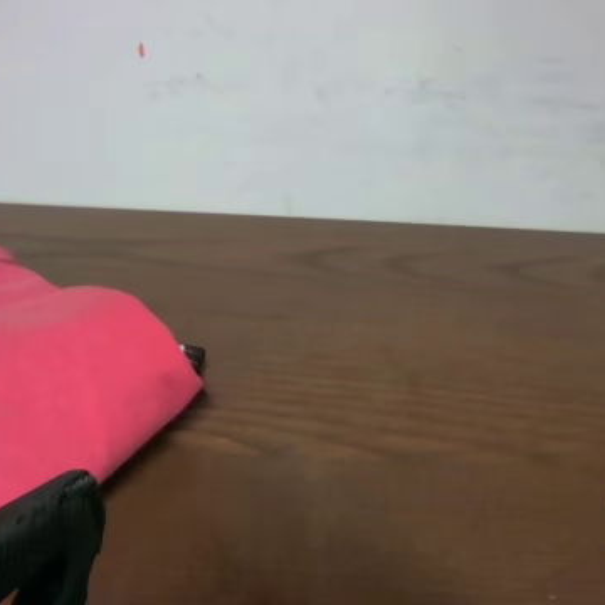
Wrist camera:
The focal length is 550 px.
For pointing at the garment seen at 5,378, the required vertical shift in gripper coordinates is down.
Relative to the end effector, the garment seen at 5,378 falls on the left.
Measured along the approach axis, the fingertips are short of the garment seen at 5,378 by 15 centimetres.
